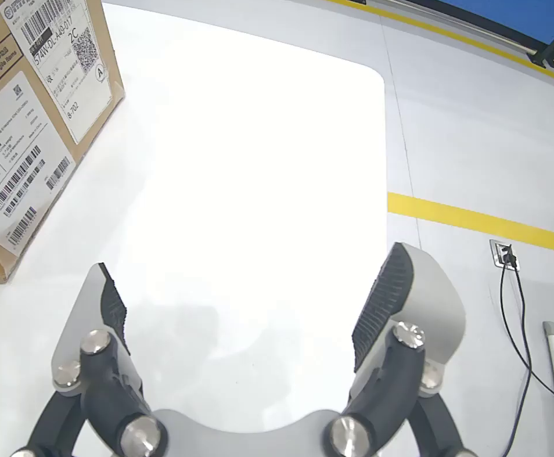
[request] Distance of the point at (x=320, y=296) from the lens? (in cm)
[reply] 24.5
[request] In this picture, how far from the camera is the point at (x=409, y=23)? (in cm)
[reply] 185.1
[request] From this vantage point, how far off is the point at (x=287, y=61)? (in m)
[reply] 0.390
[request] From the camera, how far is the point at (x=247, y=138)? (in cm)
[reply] 30.5
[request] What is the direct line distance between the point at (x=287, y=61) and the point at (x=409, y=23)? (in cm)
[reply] 203.1
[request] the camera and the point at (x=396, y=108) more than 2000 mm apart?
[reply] No.
